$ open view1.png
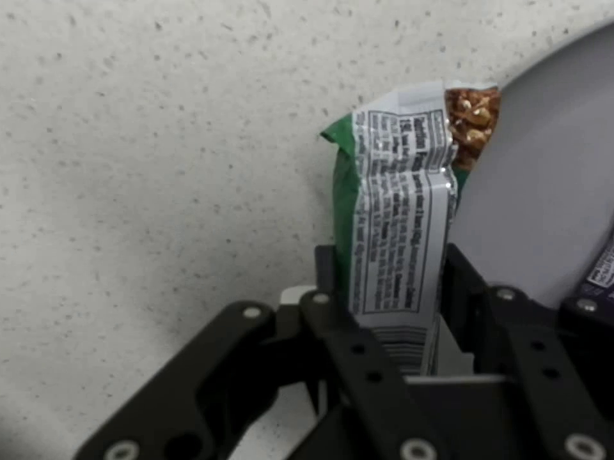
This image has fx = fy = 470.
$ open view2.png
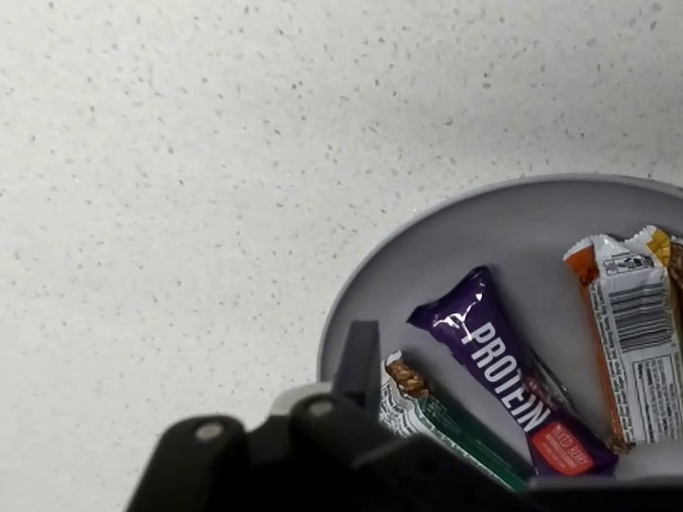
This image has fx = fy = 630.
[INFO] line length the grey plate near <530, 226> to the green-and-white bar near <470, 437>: 12.6 cm
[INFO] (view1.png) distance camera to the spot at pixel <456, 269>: 14.3 cm
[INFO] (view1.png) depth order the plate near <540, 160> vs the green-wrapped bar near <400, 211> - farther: the plate
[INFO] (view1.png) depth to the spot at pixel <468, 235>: 22.2 cm
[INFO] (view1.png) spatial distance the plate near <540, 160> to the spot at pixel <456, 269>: 9.8 cm
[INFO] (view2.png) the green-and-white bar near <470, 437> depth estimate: 33.9 cm
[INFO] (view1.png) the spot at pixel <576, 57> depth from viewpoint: 18.5 cm
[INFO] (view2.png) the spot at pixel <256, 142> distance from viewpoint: 31.3 cm
